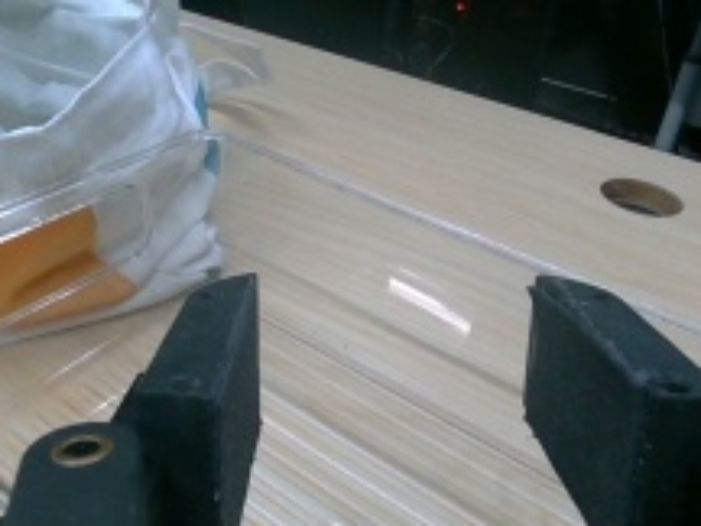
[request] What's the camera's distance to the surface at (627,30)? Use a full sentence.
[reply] The depth of the surface at (627,30) is 188.1 cm.
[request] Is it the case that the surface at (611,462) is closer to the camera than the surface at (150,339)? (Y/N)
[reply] Y
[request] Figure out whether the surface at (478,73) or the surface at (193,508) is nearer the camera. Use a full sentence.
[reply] Of the surface at (193,508) and the surface at (478,73), the lower depth value goes to the surface at (193,508).
